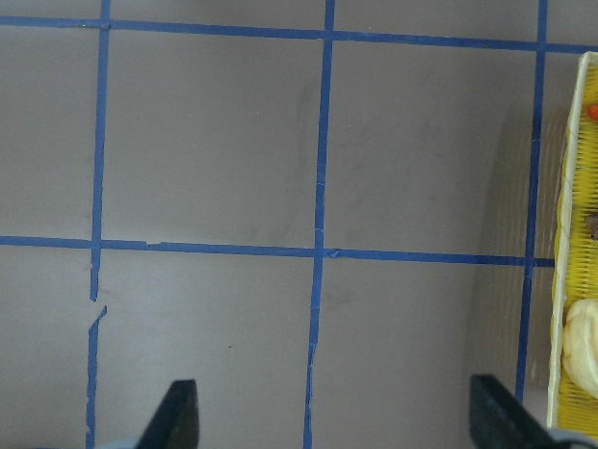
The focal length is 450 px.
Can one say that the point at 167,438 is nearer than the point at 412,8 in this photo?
Yes

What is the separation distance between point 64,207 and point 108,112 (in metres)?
0.114

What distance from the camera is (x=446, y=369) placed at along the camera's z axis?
502 mm

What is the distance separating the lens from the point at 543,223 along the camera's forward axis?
0.496 meters

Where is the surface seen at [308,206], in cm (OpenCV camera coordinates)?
(1.1, -2.0, 49.1)

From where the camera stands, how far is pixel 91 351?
0.495 metres

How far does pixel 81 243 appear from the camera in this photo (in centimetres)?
48.7

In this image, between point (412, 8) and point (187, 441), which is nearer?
point (187, 441)

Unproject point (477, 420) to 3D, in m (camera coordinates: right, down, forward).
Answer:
(0.056, 0.062, 0.139)

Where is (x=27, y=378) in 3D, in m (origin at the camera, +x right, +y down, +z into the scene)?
(-0.302, 0.171, 0.495)

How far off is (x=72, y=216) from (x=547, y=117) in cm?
53.3

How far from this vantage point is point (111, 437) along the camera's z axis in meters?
0.500

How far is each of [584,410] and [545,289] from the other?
13.8 centimetres

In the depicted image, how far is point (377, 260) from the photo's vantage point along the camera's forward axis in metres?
0.495

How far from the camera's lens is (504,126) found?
49.0 centimetres

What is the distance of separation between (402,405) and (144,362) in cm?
29.2

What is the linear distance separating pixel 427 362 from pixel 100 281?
0.374 metres

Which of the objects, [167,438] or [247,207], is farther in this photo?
[247,207]

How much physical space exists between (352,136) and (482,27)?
0.186 m

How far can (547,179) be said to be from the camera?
0.493 metres

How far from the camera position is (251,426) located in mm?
502
